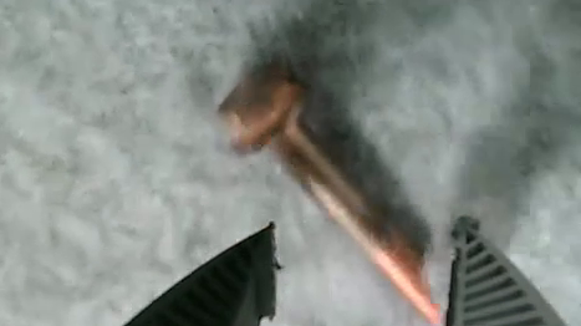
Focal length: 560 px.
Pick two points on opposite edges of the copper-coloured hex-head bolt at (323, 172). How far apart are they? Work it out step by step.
Physical size ≈ 6.4 cm
Edge pixels: (237, 86), (421, 270)
Size in the image = sqrt((421 - 237)^2 + (270 - 86)^2) = 260 px
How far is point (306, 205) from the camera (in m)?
0.135
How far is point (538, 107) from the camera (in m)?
0.120
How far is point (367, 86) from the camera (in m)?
0.121
